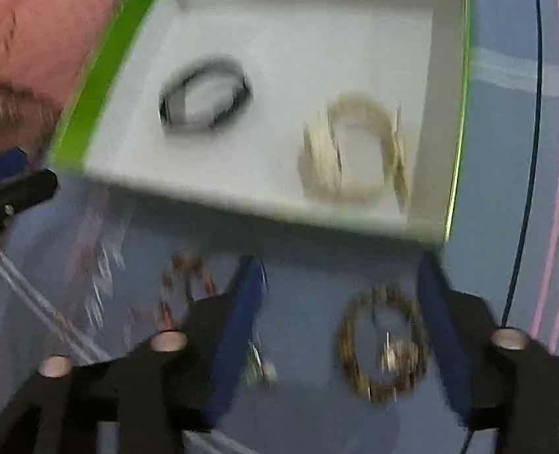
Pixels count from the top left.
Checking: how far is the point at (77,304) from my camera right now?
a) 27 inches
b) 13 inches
b)

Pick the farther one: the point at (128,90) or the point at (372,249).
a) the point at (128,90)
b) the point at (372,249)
a)

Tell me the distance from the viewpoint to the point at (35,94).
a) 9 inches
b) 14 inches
b)

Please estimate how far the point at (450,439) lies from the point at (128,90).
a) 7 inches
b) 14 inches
b)

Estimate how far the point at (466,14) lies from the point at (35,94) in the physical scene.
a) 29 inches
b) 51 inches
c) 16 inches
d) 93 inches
c)

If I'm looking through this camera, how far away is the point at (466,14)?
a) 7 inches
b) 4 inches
a)

